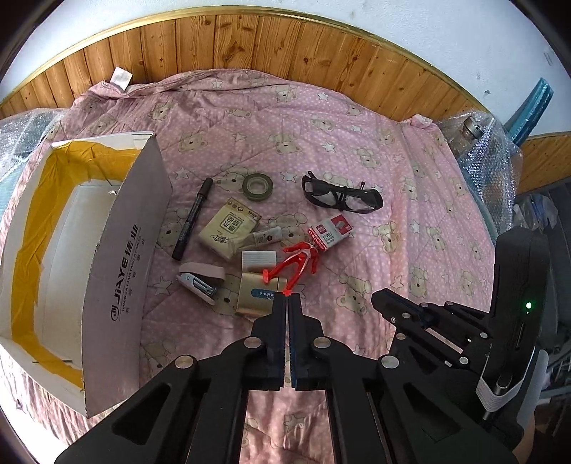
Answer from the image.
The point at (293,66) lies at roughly 40.1 cm from the camera.
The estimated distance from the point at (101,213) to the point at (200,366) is 34.8 cm.
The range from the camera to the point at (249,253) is 26.8 cm.
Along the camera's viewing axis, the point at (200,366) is 6.5 cm out.
